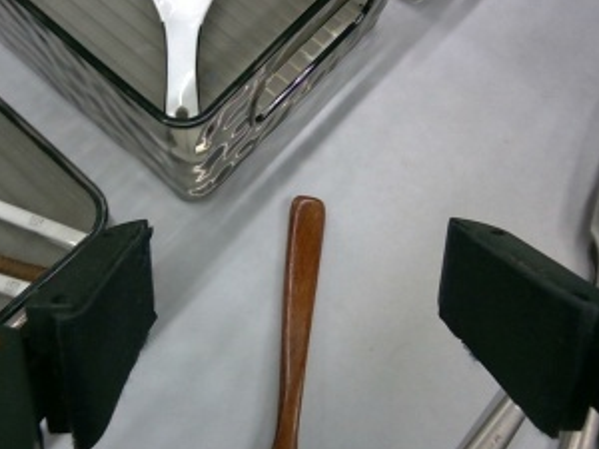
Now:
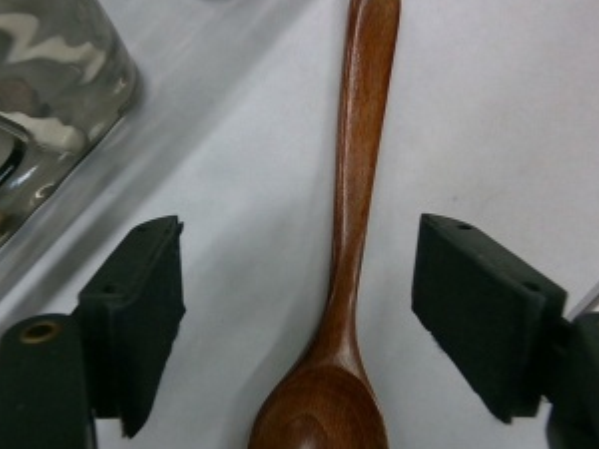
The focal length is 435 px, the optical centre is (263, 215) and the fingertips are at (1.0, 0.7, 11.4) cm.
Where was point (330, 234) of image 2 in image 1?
[278, 380]
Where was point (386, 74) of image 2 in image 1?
[316, 260]
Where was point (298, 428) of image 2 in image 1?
out of view
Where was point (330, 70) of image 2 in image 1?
[278, 255]
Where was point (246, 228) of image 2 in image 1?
[215, 376]
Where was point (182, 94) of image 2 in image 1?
[171, 273]
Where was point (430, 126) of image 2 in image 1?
[350, 295]
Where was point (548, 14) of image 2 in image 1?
[427, 214]
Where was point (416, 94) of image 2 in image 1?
[339, 272]
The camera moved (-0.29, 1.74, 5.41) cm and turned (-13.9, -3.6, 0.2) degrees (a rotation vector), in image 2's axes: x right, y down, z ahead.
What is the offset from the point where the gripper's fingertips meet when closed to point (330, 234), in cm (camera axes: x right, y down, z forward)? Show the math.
In image 1: (278, 380)
Lens distortion: small
Corrected for the turn = (278, 380) rotated by (13.9, 3.6, -0.2) degrees = (304, 268)
Shift in y = 268 - 234 = 34 px
Pixels from centre = 268 - 215 = 53 px
Depth = (focal length × move down - pixels from centre × move ahead) / shift = (435 × 1.74 - 53 × 5.41) / 34 = (756.9 - 286.73) / 34 = 470.17 / 34 = 13.8 cm
Right of the camera = (x - centre x) × depth / focal length = (330 - 263) × 13.8 / 435 = 2.1 cm
Down from the camera = (y - centre y) × depth / focal length = (234 - 215) × 13.8 / 435 = 0.6 cm
Offset = (right, down, depth) - fingertips = (2.1, 0.6, 13.8) - (1.0, 0.7, 11.4) = (1.1, -0.1, 2.4) cm
Between the fingers? no
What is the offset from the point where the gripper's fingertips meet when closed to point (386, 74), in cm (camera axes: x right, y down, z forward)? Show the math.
In image 1: (316, 260)
Lens distortion: small
Corrected for the turn = (316, 260) rotated by (13.9, 3.6, -0.2) degrees = (344, 154)
Shift in y = 154 - 74 = 80 px
Pixels from centre = 154 - 215 = -61 px
Depth = (focal length × move down - pixels from centre × move ahead) / shift = (435 × 1.74 - (-61) × 5.41) / 80 = (756.9 - (-330.01)) / 80 = 1086.91 / 80 = 13.6 cm
Right of the camera = (x - centre x) × depth / focal length = (386 - 263) × 13.6 / 435 = 3.8 cm
Down from the camera = (y - centre y) × depth / focal length = (74 - 215) × 13.6 / 435 = -4.4 cm
Offset = (right, down, depth) - fingertips = (3.8, -4.4, 13.6) - (1.0, 0.7, 11.4) = (2.8, -5.1, 2.2) cm
Between the fingers? no
